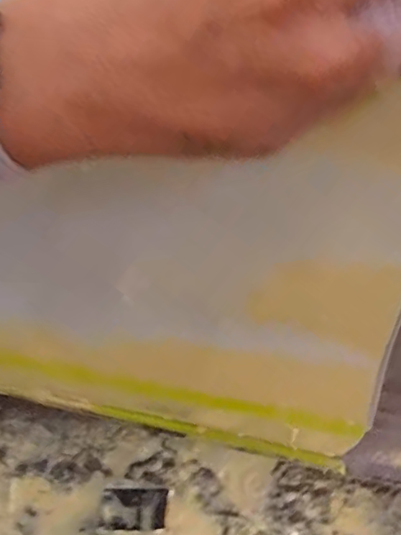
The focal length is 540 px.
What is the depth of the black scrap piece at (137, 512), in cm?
88.9
